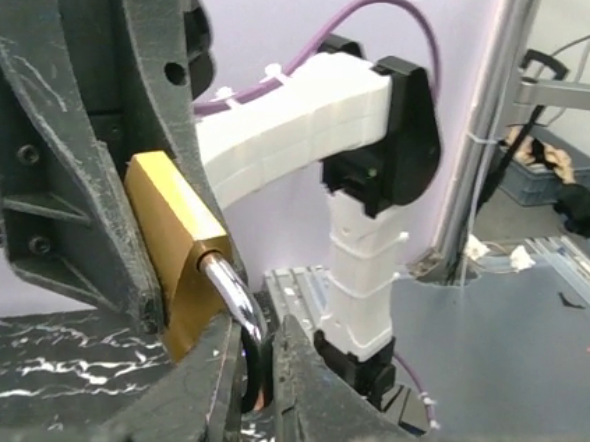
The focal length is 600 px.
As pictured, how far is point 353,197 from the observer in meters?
0.516

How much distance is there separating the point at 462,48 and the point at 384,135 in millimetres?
438

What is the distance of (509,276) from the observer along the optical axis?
40.22 inches

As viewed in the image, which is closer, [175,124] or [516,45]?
[175,124]

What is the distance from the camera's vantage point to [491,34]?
816 millimetres

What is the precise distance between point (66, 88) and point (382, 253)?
408mm

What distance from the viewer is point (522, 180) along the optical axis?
2.725 metres

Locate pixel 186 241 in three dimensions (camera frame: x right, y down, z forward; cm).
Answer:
(-2.6, 0.5, 14.1)

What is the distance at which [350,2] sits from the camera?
755 millimetres

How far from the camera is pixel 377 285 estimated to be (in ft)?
1.873

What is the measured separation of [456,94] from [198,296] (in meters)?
0.785

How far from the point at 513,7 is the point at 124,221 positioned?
74.8 cm

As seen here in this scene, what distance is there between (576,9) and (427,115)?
296.6cm

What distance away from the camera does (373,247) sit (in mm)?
538

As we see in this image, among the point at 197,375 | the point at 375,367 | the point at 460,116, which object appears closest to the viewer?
the point at 197,375

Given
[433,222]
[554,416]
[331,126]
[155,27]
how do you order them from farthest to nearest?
[433,222] → [554,416] → [331,126] → [155,27]

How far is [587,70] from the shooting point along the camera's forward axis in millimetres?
2949

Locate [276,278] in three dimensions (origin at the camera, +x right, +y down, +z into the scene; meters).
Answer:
(-0.029, 0.091, 0.950)

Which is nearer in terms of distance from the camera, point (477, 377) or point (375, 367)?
point (375, 367)

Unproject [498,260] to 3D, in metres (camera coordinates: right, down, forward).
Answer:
(0.346, 0.068, 1.044)

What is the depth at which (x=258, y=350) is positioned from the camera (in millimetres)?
127

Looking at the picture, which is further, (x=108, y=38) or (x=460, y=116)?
(x=460, y=116)

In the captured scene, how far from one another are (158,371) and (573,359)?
1.916ft
